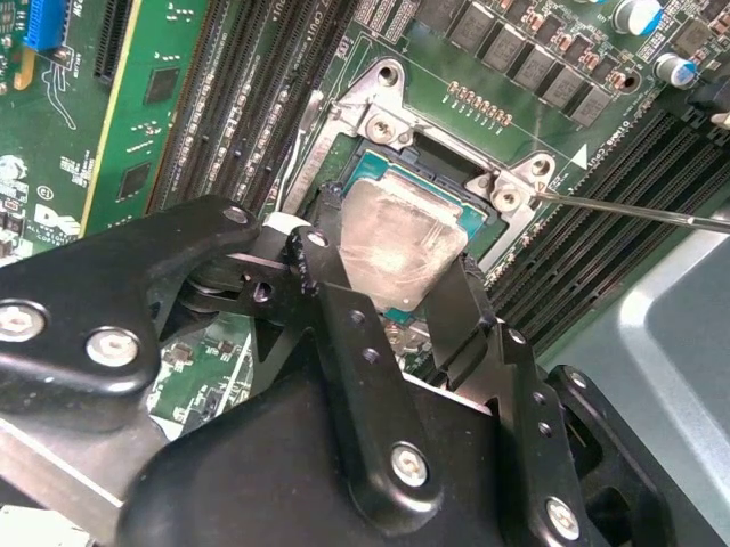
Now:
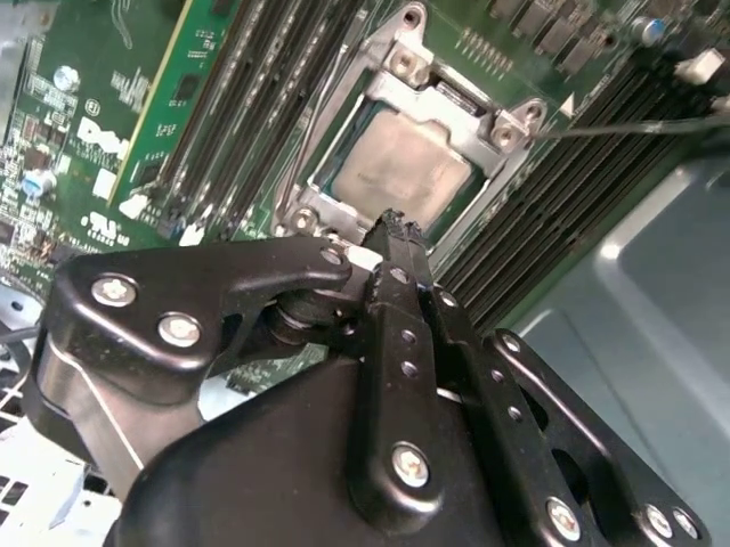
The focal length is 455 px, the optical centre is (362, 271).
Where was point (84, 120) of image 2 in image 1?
[39, 206]
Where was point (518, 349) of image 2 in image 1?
on the gripper
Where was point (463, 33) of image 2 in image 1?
[451, 86]
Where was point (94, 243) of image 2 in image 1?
hidden
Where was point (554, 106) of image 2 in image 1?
[565, 159]
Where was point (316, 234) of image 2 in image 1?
hidden
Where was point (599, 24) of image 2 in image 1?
[616, 63]
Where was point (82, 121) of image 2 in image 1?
[37, 207]
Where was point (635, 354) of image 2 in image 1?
[667, 449]
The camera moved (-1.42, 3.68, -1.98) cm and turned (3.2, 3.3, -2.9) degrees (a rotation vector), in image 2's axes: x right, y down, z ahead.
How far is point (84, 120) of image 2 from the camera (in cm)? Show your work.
Same point in image 1: (39, 206)
Lens distortion: small
Without the rotation = (39, 206) rotated by (-3.2, -3.3, 2.9) degrees = (4, 212)
Parallax in y = 212 - 120 = 92 px
Pixels from centre = 212 - 271 = -59 px
Depth = (focal length * move down - pixels from centre * move ahead) / parallax = (455 * 3.68 - (-59) * (-1.98)) / 92 = (1674.4 - 116.82) / 92 = 1557.58 / 92 = 16.9 cm
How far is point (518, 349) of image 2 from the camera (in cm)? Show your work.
Same point in image 1: it moves with the camera, so can't triangulate
Depth ≈ 11.8 cm
